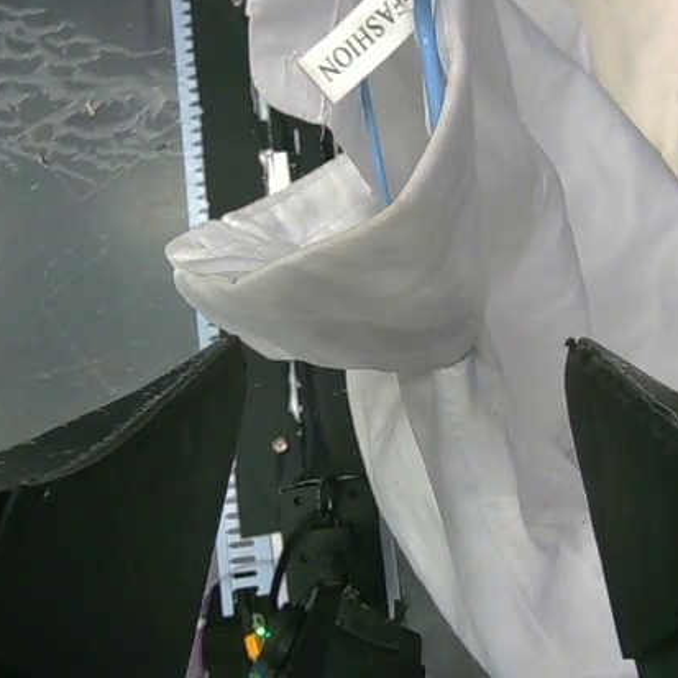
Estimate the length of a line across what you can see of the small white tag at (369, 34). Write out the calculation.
Physical size: about 1.4 cm
Endpoints: (349, 14), (388, 54)
Apparent size = sqrt((388 - 349)^2 + (54 - 14)^2) = 56 px
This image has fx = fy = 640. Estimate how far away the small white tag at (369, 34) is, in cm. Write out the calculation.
Depth = focal length * physical size / apparent size = 640 * 1.4 / 56 = 16.0 cm
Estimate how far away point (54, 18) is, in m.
0.503
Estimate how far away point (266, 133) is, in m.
0.501
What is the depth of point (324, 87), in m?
0.176
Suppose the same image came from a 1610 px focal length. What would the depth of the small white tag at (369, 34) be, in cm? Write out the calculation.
Depth = focal length * physical size / apparent size = 1610 * 1.4 / 56 = 40.2 cm
